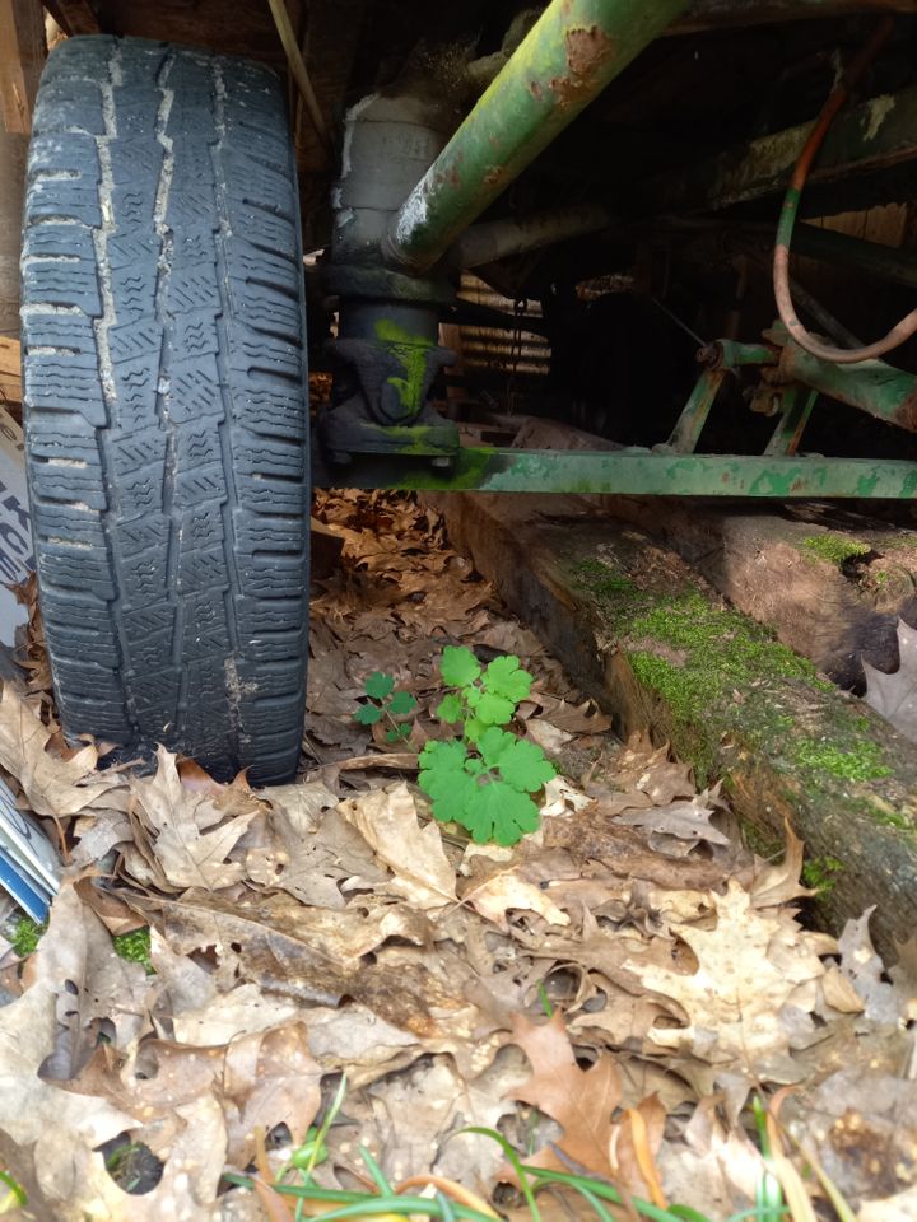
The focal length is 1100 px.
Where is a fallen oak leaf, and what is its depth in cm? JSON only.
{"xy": [568, 1095], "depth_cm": 63.1}
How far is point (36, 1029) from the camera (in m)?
0.65
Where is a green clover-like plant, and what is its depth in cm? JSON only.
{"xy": [483, 752], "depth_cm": 90.8}
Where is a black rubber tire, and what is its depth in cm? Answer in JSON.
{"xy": [170, 402], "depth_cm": 78.0}
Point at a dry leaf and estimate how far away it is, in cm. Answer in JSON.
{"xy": [736, 984], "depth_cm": 70.8}
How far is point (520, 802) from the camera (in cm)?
85.2
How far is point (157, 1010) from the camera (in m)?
0.69
